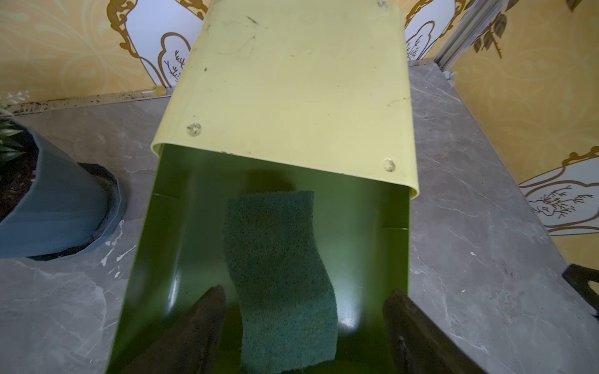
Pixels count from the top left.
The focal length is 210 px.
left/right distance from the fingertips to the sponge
0.017 m to the left
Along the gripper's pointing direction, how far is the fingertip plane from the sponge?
0.042 m
